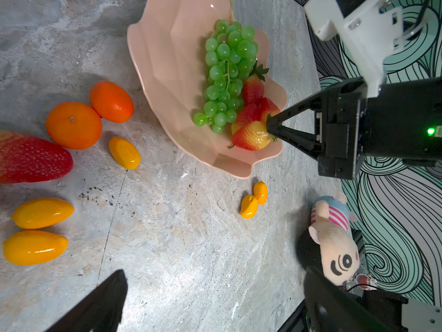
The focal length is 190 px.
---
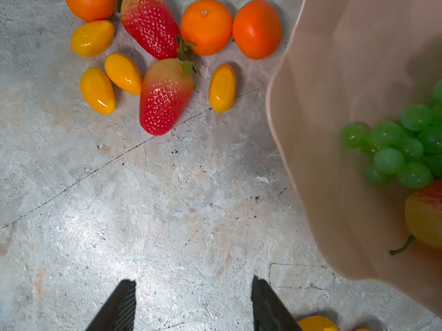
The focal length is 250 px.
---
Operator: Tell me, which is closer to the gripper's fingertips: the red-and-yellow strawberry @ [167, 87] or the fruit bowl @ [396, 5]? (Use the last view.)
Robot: red-and-yellow strawberry
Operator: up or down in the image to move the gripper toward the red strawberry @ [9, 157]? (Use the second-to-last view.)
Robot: up
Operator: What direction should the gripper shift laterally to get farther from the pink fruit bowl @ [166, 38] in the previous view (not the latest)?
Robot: right
